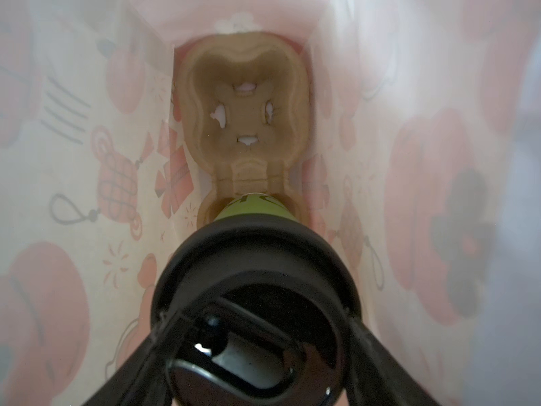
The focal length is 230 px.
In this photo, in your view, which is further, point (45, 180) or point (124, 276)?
point (124, 276)

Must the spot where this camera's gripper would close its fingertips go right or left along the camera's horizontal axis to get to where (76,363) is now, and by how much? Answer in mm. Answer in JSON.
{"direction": "left", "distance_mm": 74}

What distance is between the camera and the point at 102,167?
10.7 centimetres

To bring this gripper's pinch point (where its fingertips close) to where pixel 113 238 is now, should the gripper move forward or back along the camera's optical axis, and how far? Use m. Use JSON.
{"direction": "forward", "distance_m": 0.020}

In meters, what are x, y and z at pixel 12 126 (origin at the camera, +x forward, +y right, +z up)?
(0.066, -0.082, 0.022)

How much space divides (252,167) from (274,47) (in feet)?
0.28

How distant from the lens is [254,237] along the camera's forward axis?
0.268 ft

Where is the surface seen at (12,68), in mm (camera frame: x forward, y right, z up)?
(65, -81, 39)

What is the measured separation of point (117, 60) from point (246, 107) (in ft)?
0.36

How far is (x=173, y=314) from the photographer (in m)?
0.07

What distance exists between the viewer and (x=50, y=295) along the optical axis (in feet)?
0.26

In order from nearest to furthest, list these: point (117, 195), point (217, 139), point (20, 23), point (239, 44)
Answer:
point (20, 23) < point (117, 195) < point (239, 44) < point (217, 139)

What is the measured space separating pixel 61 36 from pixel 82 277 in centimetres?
9.1

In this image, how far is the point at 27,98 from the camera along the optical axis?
0.07 m

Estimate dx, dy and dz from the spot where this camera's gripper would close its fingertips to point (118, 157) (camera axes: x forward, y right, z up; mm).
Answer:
(23, -77, 69)

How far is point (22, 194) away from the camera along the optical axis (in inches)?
2.76

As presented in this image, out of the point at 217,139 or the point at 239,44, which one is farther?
the point at 217,139

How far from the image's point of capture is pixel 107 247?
112 mm

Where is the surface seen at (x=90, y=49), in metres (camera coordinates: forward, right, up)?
(0.093, -0.080, 0.063)

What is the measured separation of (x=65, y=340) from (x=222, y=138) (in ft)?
0.52

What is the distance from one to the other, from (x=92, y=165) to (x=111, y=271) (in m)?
0.05

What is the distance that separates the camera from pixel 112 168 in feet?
0.38

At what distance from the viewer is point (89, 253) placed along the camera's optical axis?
0.327ft

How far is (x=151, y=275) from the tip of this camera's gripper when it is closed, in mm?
97

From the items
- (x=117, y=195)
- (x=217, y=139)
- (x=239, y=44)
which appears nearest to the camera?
(x=117, y=195)

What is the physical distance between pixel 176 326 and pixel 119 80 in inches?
4.70

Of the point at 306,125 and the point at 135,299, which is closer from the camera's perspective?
the point at 135,299
